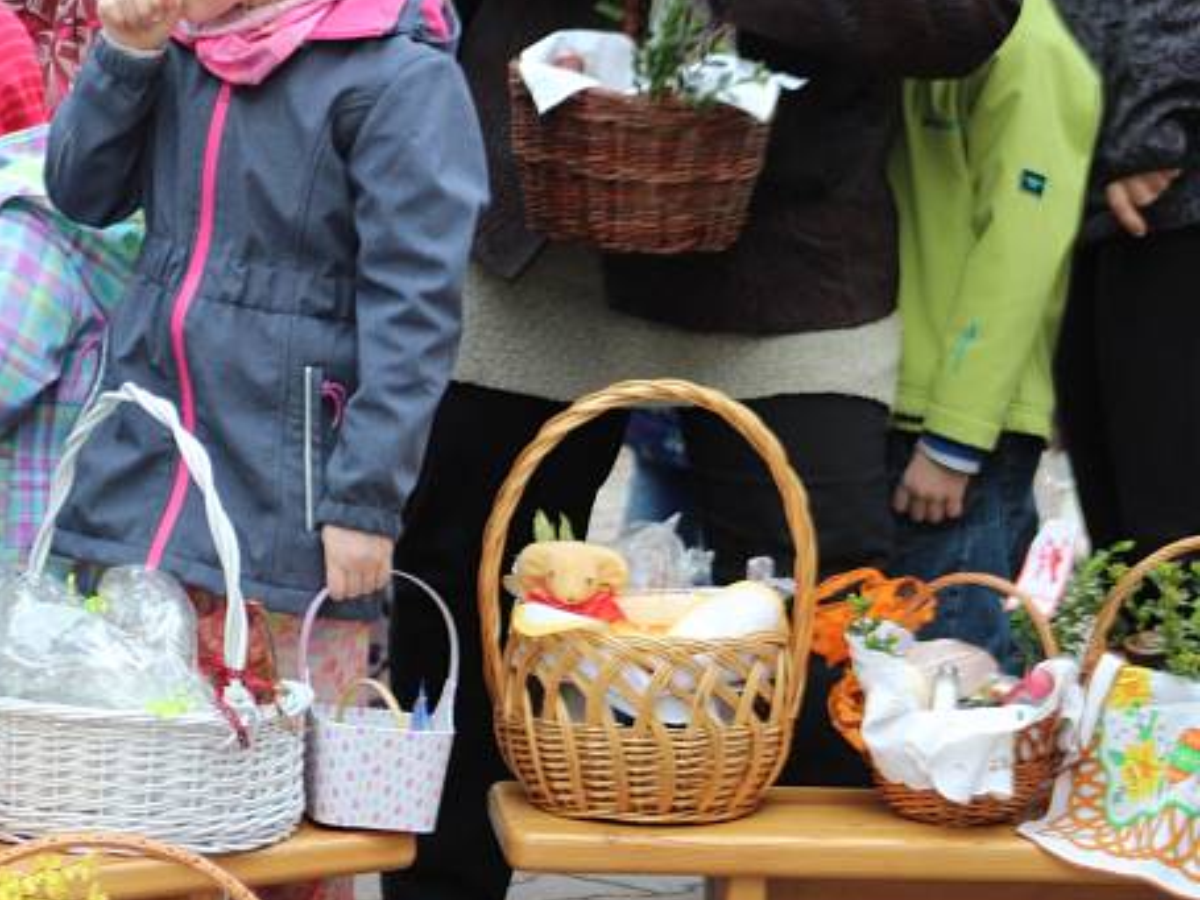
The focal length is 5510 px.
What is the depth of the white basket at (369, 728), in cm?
719.3
